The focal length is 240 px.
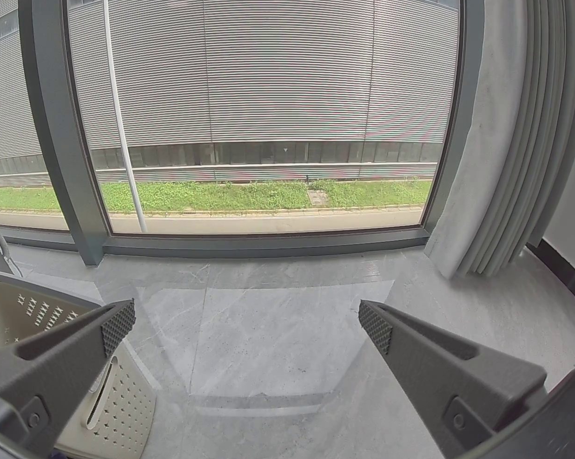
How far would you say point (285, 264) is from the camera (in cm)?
95.6

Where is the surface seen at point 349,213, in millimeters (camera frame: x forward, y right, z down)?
(1029, 263, -64)

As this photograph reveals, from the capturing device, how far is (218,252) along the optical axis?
92.7 cm

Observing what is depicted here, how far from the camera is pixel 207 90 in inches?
25.48

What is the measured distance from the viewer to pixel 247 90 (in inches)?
26.43

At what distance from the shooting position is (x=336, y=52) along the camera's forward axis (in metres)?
0.643

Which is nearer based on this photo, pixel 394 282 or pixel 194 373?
pixel 194 373

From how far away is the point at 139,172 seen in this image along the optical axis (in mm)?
770

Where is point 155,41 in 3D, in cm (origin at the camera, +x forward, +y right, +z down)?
(51.8, -38.6, -56.6)

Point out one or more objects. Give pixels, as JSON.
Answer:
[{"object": "basket", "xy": [9, 317]}]

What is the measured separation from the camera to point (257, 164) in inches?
32.78

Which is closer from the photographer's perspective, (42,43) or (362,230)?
(42,43)

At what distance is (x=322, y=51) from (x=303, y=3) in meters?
0.162

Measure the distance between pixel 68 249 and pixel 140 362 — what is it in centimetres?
68.6

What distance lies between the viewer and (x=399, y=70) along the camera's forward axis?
0.706m

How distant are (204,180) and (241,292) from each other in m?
0.420

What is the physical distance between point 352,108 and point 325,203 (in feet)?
1.240

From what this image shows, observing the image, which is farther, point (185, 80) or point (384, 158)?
point (384, 158)
